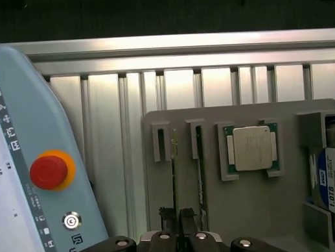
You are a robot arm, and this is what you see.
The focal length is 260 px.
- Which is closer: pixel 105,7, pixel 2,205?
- pixel 2,205
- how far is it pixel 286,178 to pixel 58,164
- about 22.5 cm
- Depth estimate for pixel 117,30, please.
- about 112.1 cm
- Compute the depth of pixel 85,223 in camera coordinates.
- about 23.3 cm
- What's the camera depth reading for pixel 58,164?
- about 21.6 cm
